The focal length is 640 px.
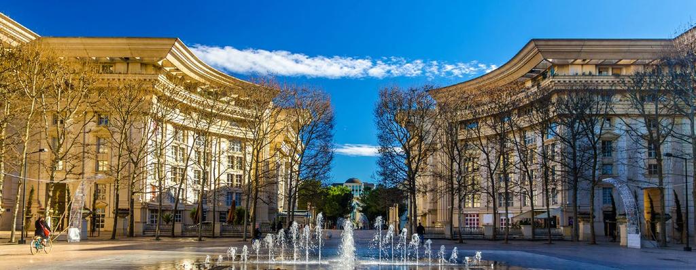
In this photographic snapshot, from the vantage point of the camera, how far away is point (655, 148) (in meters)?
41.3

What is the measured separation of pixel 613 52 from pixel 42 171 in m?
55.5

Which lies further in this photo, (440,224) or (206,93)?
(440,224)

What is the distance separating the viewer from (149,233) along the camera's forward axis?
5253 cm

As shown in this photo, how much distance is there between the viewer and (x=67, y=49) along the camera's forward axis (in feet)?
193

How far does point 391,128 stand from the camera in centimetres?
5094

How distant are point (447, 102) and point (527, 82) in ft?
79.4

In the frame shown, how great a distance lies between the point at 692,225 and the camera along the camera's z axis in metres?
57.8

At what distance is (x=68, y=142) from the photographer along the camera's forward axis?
6000cm

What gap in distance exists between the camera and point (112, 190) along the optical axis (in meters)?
59.8

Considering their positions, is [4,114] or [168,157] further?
[168,157]

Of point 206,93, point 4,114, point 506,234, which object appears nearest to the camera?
point 4,114

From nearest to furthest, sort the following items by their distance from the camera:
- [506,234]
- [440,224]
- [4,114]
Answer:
[4,114] → [506,234] → [440,224]

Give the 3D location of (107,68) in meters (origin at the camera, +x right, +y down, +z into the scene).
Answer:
(-23.15, -6.43, 61.16)

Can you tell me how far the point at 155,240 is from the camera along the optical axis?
148ft

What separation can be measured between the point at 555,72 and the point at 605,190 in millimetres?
12457

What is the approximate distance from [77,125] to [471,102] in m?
36.2

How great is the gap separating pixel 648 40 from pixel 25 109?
54.0 m

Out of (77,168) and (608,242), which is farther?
(77,168)

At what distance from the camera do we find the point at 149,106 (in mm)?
49062

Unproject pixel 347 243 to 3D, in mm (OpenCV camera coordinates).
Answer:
(-17, 5492, 32250)

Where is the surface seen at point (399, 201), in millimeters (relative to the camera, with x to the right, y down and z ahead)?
(5602, 7309, 69500)

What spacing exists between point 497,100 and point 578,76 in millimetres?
15406
